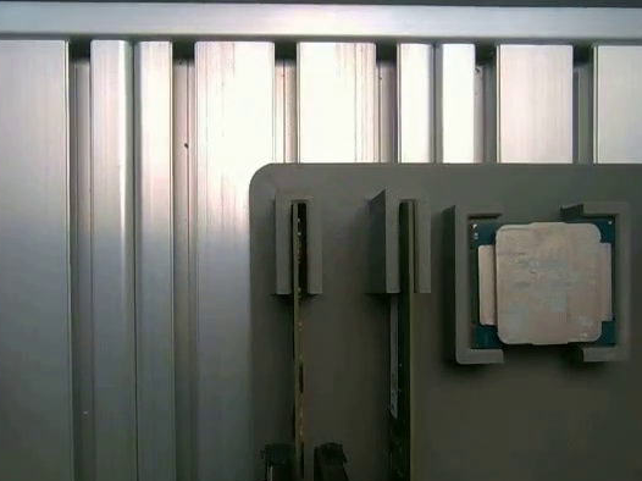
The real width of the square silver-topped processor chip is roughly 4.9 cm.
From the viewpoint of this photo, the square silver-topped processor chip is 17.0 cm away.
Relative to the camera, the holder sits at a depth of 18.2 cm.
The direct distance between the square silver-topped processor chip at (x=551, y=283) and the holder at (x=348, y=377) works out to 8.0 cm.
